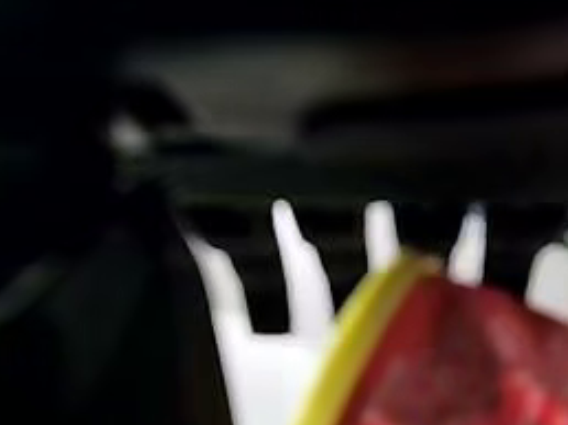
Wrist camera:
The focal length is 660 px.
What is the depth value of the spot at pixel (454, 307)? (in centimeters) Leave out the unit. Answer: 8.1
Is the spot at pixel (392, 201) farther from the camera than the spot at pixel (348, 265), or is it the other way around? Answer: spot at pixel (348, 265)
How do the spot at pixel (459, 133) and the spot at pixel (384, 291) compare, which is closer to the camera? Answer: spot at pixel (459, 133)
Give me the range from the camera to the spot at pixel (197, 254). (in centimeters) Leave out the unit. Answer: 6.9
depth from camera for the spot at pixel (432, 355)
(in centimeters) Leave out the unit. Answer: 8.2
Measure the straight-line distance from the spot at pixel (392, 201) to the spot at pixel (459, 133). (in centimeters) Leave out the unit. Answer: 2.4
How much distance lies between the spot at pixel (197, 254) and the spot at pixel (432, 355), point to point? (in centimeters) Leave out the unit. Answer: 3.3
